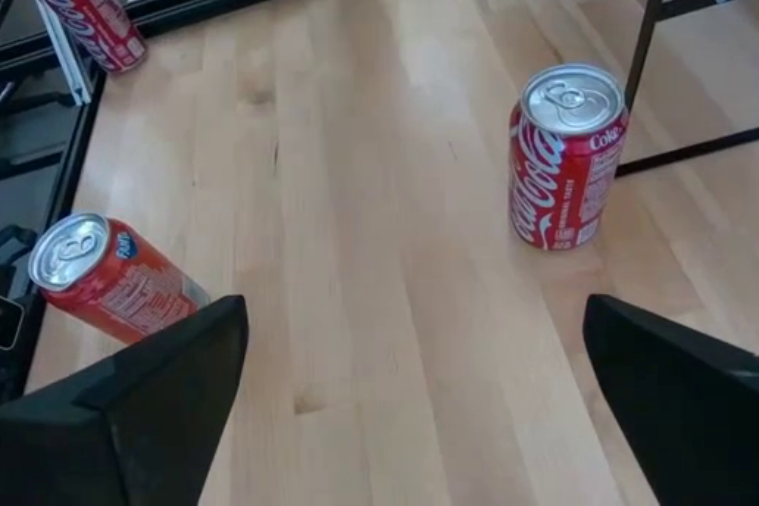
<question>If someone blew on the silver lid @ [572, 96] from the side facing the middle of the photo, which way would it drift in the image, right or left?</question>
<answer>Right.</answer>
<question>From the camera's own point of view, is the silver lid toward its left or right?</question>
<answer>Right.</answer>
